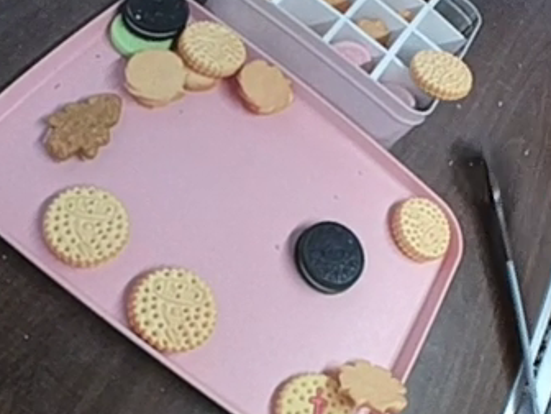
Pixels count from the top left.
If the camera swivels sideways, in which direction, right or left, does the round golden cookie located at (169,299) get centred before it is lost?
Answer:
left
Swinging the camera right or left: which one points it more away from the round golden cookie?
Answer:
right
